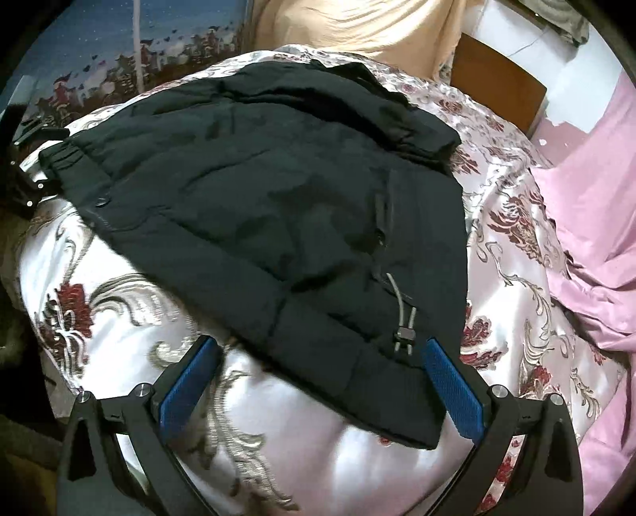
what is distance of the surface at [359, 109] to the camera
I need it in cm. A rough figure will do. Approximately 34 cm.
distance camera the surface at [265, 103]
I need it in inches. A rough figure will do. Approximately 14 in.
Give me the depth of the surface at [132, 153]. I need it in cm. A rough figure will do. Approximately 17 cm.
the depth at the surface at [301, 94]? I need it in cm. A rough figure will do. Approximately 34 cm.
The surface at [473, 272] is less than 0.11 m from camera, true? No.
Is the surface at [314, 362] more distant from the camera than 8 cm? Yes.
